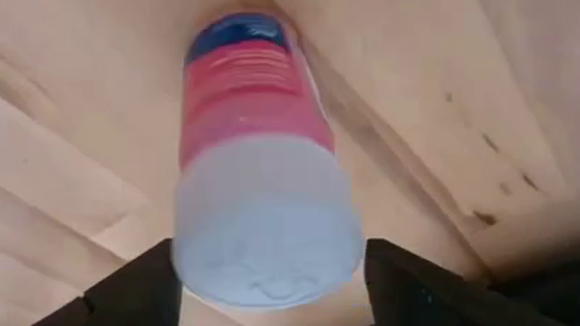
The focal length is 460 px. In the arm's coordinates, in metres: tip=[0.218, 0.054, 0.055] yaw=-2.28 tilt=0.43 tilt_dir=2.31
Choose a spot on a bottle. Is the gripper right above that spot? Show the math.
Bottle: pixel (269, 237)
Spot straight below the gripper: (279, 105)
Gap right in the picture ~ -0.003 m
Gap up in the picture ~ 0.022 m, ignoring height (the point only appears below the landing spot because of the viewpoint)
Picture right, in the arm's axes = (cos(yaw), sin(yaw)) = (cos(-2.28), sin(-2.28)) = (-0.651, -0.759)
Picture up, in the arm's axes = (-sin(yaw), cos(yaw)) = (0.759, -0.651)
Move = gap right * picture right + gap up * picture up = -0.003 * (-0.651, -0.759) + 0.022 * (0.759, -0.651) = (0.019, -0.012) m
Target = tip + move = (0.218, 0.054) + (0.019, -0.012) = (0.237, 0.042) m
Distance to move = sqrt(0.019**2 + (-0.012)**2) = 0.022 m
Lined up (within 0.02 m)? 0.022 >= 0.02, so no
